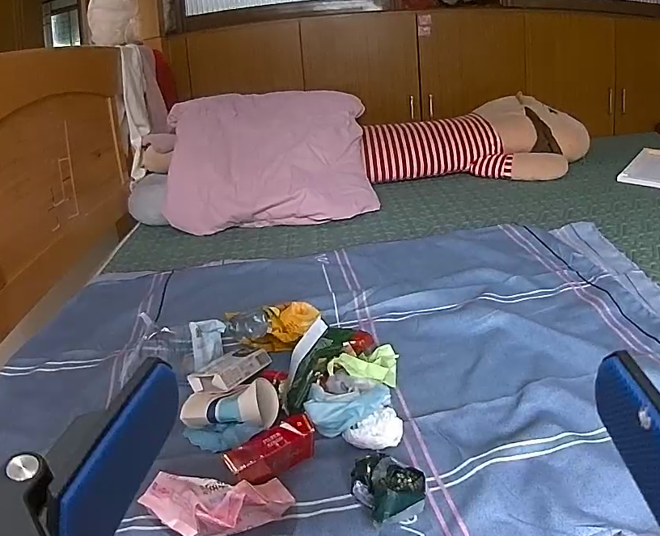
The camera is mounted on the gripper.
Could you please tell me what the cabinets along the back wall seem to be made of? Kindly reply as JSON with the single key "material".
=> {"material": "wood"}
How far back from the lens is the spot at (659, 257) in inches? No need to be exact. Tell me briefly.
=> Around 29 inches.
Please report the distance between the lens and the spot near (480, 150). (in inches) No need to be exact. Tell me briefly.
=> Somewhere near 50 inches.
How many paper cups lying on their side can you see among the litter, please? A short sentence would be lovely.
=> There is one paper cup lying on its side.
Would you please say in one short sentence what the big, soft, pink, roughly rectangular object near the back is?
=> It looks like a pink pillow or cushion.
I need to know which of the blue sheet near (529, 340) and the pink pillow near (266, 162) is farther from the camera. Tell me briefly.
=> It's the pink pillow.
